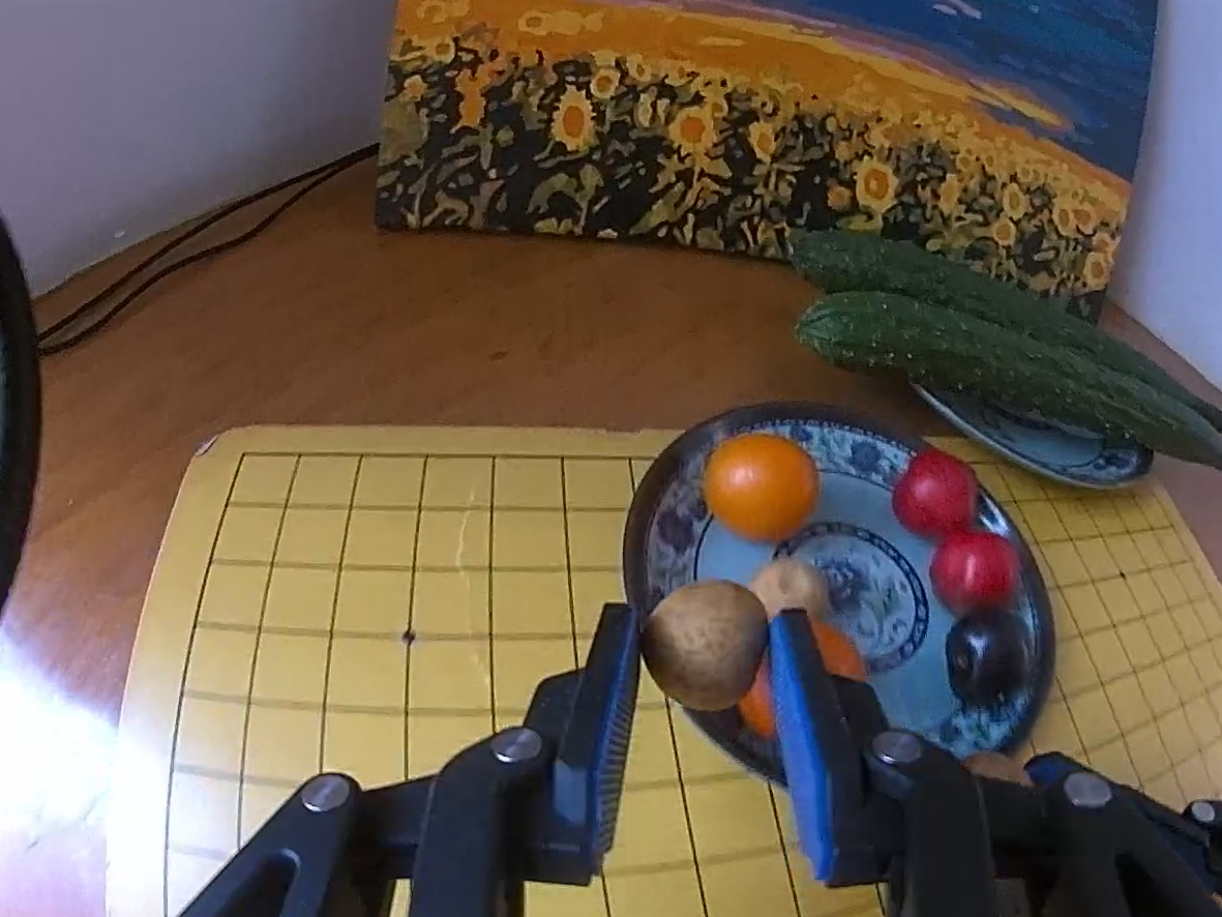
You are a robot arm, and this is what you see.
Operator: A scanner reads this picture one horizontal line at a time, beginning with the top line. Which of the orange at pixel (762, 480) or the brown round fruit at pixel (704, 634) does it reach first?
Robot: the orange
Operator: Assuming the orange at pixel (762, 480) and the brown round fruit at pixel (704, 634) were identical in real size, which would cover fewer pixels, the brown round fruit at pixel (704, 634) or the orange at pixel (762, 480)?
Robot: the orange
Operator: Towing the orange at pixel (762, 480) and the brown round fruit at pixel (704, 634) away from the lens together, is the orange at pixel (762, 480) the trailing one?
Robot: no
